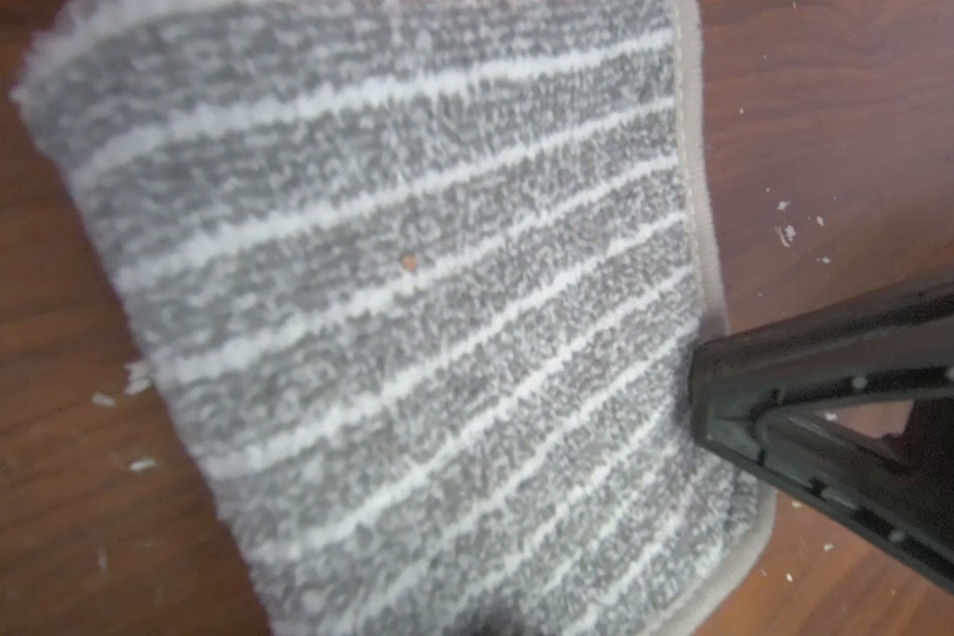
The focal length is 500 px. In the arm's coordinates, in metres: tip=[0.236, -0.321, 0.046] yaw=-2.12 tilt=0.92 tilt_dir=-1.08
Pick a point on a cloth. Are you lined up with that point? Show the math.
Cloth: pixel (387, 177)
Spot straight below the gripper: (490, 616)
Gap right in the picture ≈ -0.034 m
Gap up in the picture ≈ 0.069 m
Picture right, in the arm's axes = (cos(yaw), sin(yaw)) = (cos(-2.12), sin(-2.12)) = (-0.522, -0.853)
Picture up, in the arm's axes = (-sin(yaw), cos(yaw)) = (0.853, -0.522)
Move = gap right × picture right + gap up × picture up = -0.034 × (-0.522, -0.853) + 0.069 × (0.853, -0.522) = (0.077, -0.007) m
New position = tip + move = (0.236, -0.321) + (0.077, -0.007) = (0.313, -0.328) m
Distance to move = √(0.077² + (-0.007)²) = 0.077 m
Lined up (within 0.02 m)? 0.077 ≥ 0.02, so no
